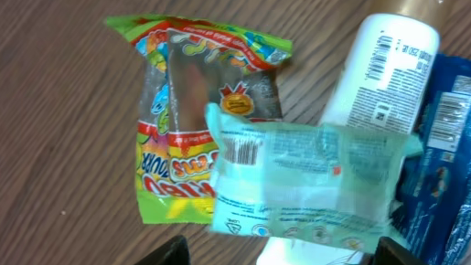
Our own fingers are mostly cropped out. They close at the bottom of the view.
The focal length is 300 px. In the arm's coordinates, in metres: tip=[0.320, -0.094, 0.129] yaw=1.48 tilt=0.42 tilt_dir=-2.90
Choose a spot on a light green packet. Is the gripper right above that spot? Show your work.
Light green packet: pixel (305, 177)
Where the gripper would land: (299, 200)
Offset right in the picture: about 0.003 m
Offset up in the picture: about 0.013 m
Picture right, in the arm's axes = (cos(yaw), sin(yaw)) = (cos(1.48), sin(1.48)) = (0.091, 0.996)
Picture up, in the arm's axes = (-sin(yaw), cos(yaw)) = (-0.996, 0.091)
Move = offset right * picture right + offset up * picture up = 0.003 * (0.091, 0.996) + 0.013 * (-0.996, 0.091) = (-0.013, 0.004) m
Goal = tip + move = (0.320, -0.094) + (-0.013, 0.004) = (0.307, -0.090) m
Length of the move = sqrt((-0.013)^2 + 0.004^2) = 0.014 m
Lined up (within 0.02 m)? 0.014 < 0.02, so yes
